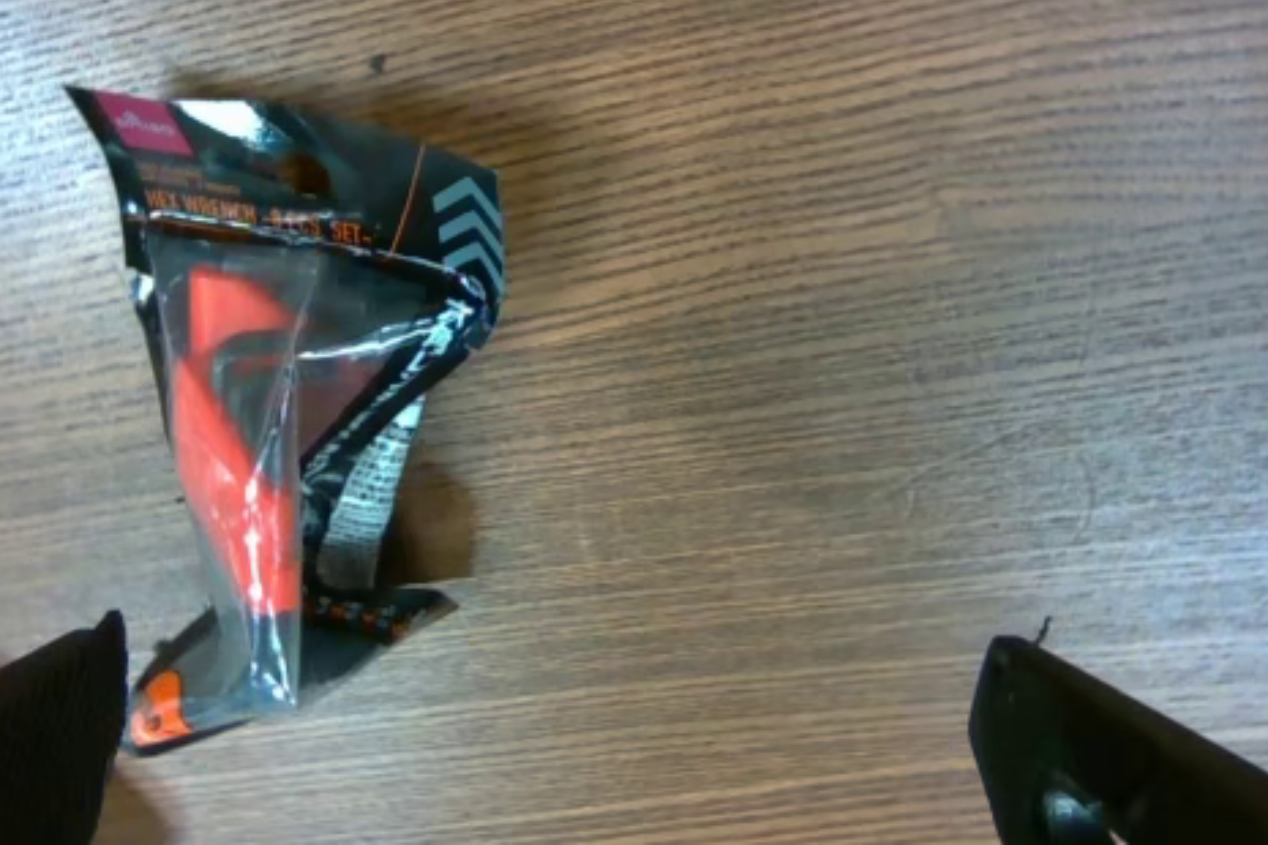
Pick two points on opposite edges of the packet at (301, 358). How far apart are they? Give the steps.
Physical size: about 10.7 cm
Endpoints: (280, 103), (329, 687)
Apparent size = sqrt((329 - 280)^2 + (687 - 103)^2) = 586 px
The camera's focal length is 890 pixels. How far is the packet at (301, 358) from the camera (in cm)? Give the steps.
Depth = focal length * physical size / apparent size = 890 * 10.7 / 586 = 16.3 cm
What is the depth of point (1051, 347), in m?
0.17
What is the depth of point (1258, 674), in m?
0.19
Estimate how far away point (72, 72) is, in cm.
16.5
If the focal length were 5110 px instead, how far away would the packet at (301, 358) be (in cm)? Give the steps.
Depth = focal length * physical size / apparent size = 5110 * 10.7 / 586 = 93.3 cm
